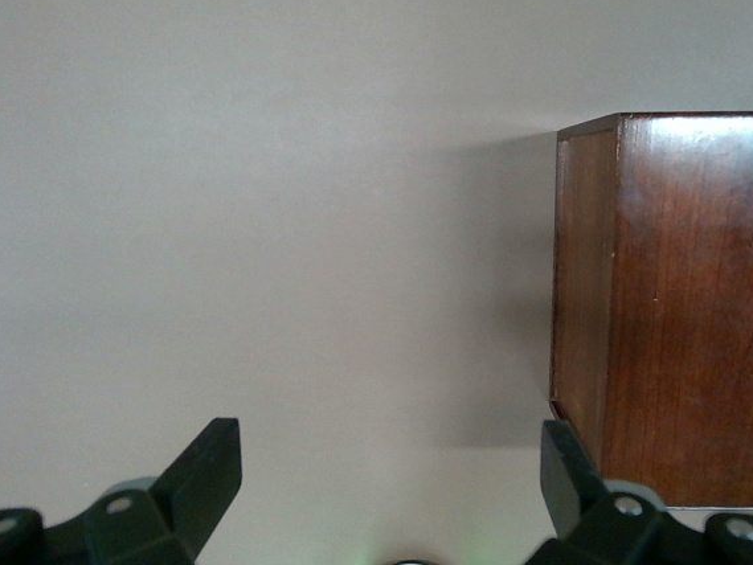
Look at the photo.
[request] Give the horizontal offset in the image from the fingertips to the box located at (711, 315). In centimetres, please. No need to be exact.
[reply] 25 cm to the right
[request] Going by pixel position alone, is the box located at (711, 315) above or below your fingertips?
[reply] above
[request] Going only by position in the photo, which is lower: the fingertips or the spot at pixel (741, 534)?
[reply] the spot at pixel (741, 534)
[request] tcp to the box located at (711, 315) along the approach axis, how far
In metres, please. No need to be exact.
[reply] roughly 0.26 m
